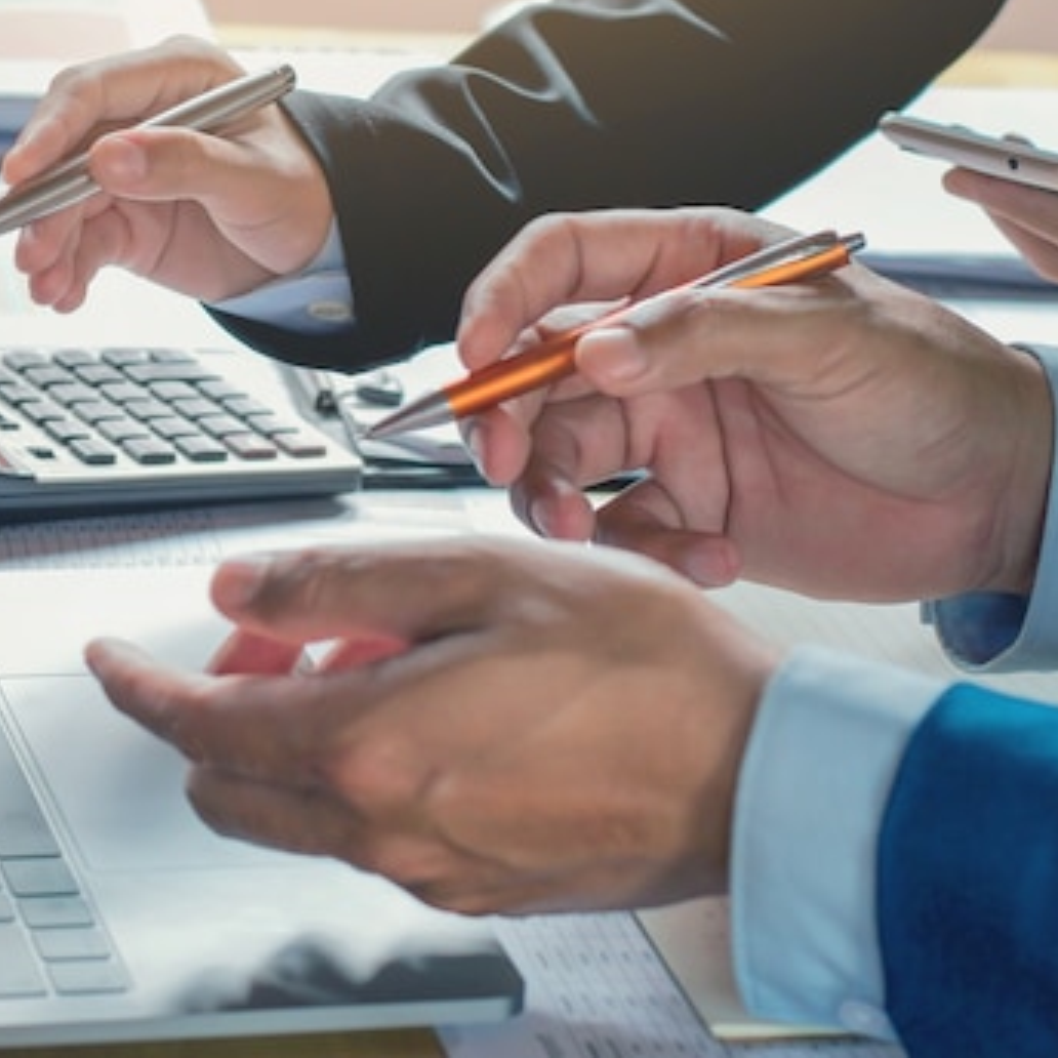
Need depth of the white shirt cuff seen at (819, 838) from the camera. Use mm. About 890mm.
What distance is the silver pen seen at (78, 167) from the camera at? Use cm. Depth: 115.6cm.
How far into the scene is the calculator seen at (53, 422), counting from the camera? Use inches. I'd say 45.6in.
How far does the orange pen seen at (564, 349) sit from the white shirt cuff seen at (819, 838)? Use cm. Close to 18.3cm.
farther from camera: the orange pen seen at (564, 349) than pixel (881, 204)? No.
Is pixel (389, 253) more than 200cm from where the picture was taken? No.
